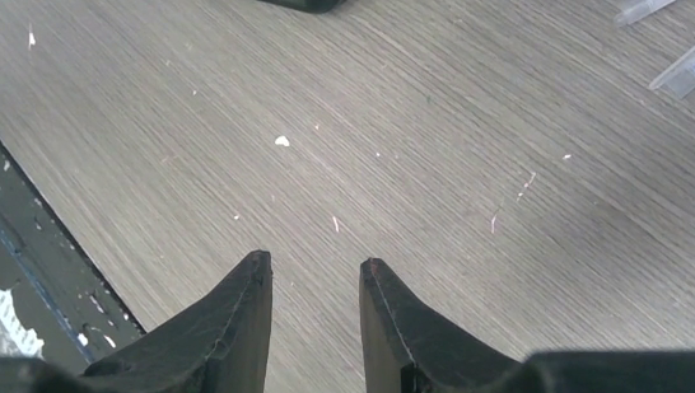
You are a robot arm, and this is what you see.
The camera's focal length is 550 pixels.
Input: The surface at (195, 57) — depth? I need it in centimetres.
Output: 38.7 centimetres
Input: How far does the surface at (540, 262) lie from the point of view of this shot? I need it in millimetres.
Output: 289 millimetres
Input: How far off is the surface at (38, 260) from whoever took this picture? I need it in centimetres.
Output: 47.3 centimetres
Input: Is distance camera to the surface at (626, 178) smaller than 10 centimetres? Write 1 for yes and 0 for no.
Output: 0
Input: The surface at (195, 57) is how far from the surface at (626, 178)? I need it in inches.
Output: 11.2 inches
